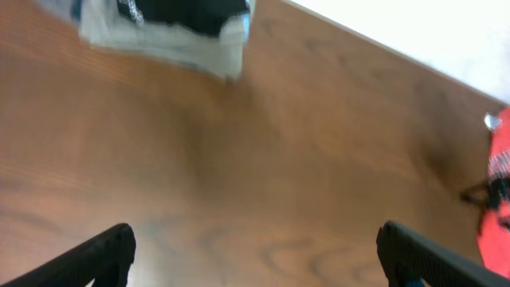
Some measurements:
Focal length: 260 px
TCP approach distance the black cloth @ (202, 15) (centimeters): 39.2
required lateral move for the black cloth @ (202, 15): left
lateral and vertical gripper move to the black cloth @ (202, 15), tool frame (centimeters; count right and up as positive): (-8.7, 7.5)
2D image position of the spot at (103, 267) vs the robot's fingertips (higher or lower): lower
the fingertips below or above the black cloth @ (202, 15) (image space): below
